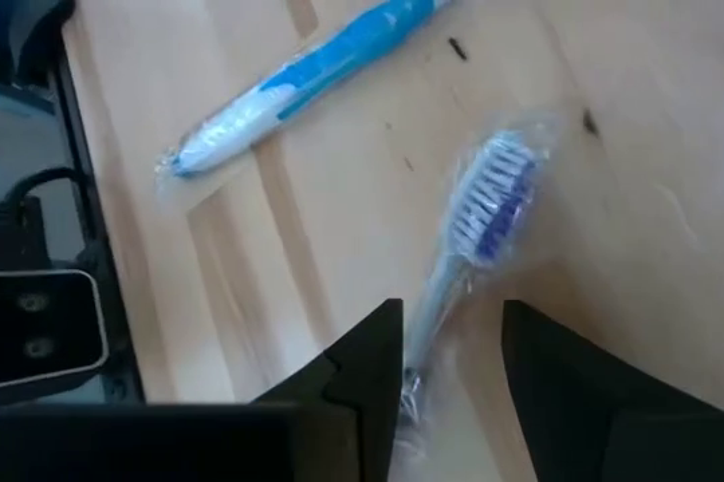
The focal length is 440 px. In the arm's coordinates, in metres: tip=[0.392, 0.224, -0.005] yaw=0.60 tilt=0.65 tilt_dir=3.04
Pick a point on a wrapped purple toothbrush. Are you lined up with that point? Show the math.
Wrapped purple toothbrush: pixel (481, 216)
Spot straight below the gripper: (463, 313)
Offset right in the image ≈ 0.007 m
Offset up in the image ≈ 0.024 m
Image right, in the arm's axes = (cos(yaw), sin(yaw)) = (cos(0.60), sin(0.60)) = (0.825, 0.565)
Image up, in the arm's axes = (-sin(yaw), cos(yaw)) = (-0.565, 0.825)
Move = offset right × image right + offset up × image up = 0.007 × (0.825, 0.565) + 0.024 × (-0.565, 0.825) = (-0.008, 0.024) m
Target = tip + move = (0.392, 0.224) + (-0.008, 0.024) = (0.384, 0.248) m
Distance to move = √((-0.008)² + 0.024²) = 0.025 m
Lined up (within 0.02 m)? 0.025 ≥ 0.02, so no
